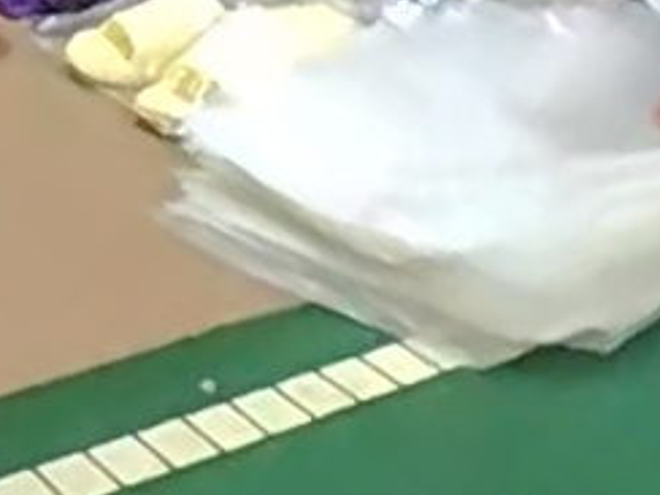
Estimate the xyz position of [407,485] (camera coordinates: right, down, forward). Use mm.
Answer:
(38, 120, 862)

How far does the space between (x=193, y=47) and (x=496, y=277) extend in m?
0.425

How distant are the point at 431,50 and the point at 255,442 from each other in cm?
54.7

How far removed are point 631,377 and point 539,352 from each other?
52 mm

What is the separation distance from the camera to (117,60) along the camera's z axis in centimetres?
138.0

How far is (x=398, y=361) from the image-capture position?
3.235ft

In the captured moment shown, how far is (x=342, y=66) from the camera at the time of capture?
1350mm

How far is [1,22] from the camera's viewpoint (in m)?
1.500

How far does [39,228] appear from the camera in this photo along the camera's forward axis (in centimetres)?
135.4

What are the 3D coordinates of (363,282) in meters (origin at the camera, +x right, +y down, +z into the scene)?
(0.019, 0.021, 1.018)

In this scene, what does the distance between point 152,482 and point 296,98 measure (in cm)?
53.2

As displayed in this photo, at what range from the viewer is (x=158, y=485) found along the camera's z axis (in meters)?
0.849

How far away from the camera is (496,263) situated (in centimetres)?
99.4

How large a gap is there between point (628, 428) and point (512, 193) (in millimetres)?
154

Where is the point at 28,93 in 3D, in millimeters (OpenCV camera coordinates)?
(-255, -131, 1402)

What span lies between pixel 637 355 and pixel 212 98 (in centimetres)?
43.8

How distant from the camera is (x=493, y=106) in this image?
1.355 metres

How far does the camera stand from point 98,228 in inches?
54.49
